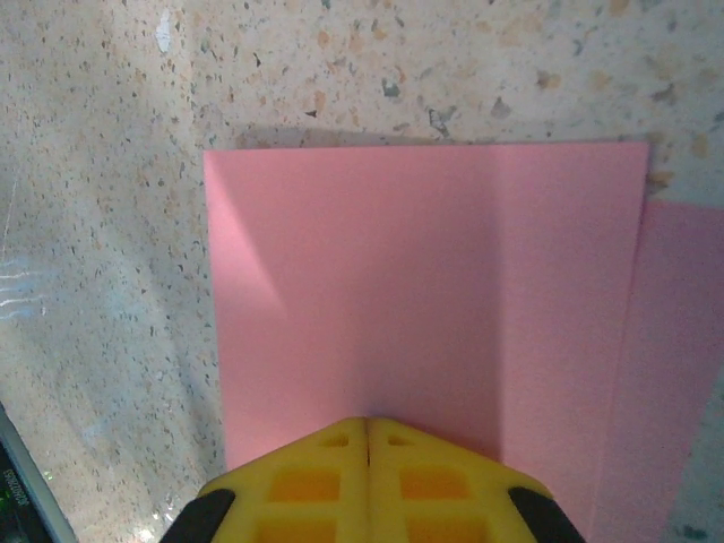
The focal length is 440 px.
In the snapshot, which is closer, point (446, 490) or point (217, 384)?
point (446, 490)

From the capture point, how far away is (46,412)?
0.270m

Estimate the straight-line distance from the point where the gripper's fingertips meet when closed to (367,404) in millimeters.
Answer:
7

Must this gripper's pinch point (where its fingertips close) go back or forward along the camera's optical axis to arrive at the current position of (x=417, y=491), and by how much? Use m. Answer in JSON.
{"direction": "back", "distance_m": 0.020}

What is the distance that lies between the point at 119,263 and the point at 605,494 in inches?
6.54

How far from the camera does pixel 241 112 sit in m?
0.106

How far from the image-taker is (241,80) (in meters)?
0.104

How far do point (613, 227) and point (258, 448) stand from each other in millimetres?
105

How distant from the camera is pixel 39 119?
7.77 inches

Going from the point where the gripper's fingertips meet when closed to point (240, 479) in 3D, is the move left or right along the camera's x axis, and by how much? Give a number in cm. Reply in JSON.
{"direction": "left", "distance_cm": 2.0}

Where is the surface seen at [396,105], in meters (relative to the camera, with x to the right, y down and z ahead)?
(0.006, -0.030, 0.078)

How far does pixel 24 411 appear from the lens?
30.9cm

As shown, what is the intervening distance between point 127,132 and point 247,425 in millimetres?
102

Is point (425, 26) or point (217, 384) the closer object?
point (425, 26)

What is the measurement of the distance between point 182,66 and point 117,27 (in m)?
0.042

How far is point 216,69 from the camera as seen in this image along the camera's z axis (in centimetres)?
10.9

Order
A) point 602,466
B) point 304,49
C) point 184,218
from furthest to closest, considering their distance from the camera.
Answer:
point 184,218, point 304,49, point 602,466

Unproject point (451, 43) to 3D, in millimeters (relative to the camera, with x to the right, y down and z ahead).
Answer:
(14, -37, 70)

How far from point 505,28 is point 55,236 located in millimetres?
220

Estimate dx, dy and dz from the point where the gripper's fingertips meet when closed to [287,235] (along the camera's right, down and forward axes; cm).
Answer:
(-1.9, -4.4, 1.0)

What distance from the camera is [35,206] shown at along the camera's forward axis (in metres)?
0.219

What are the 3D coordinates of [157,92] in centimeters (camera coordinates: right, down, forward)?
(-6.0, -5.4, 12.9)

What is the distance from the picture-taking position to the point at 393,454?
7.4cm

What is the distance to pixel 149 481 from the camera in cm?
18.0

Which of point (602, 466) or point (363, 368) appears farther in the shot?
point (363, 368)

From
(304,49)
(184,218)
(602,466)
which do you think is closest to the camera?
(602,466)
